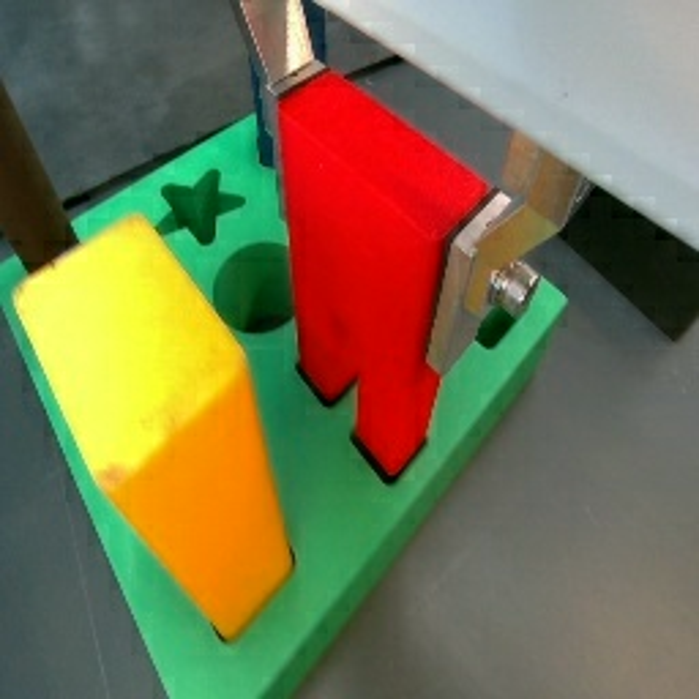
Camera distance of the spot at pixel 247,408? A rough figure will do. The camera is 9 cm from the spot at pixel 247,408.
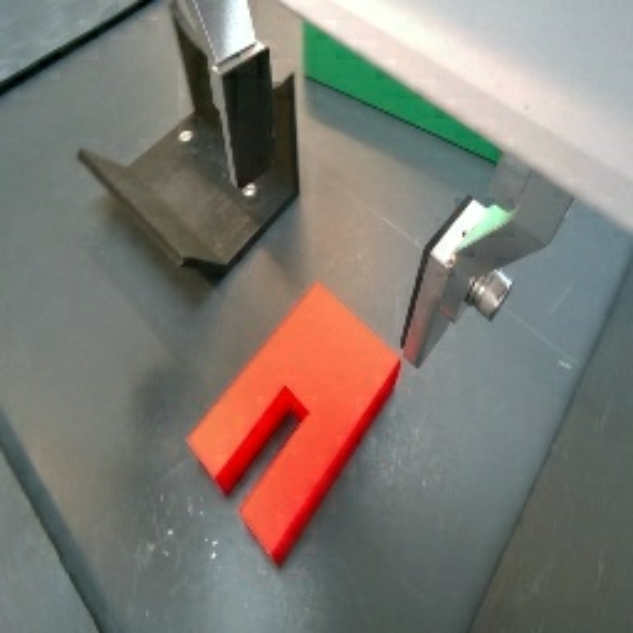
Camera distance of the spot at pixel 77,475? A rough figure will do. The camera is 21 cm from the spot at pixel 77,475.
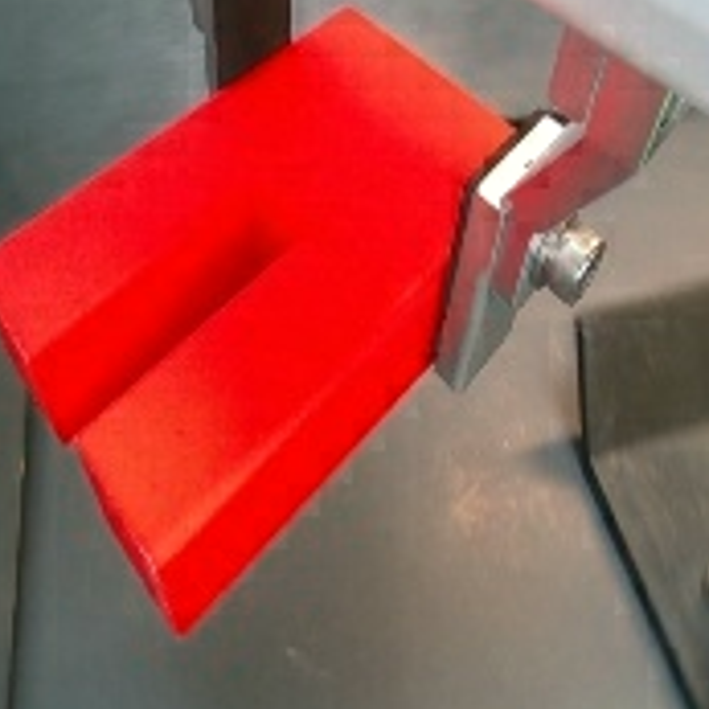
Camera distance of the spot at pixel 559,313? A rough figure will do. The camera is 28 cm from the spot at pixel 559,313.
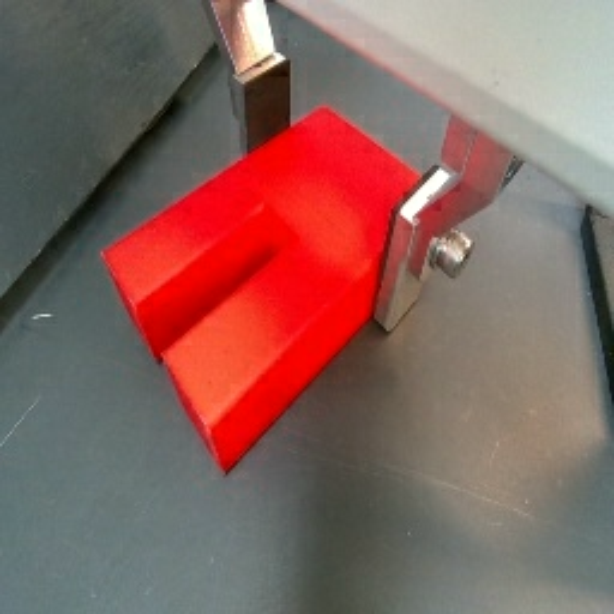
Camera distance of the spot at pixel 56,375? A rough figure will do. The camera is 13 cm from the spot at pixel 56,375.
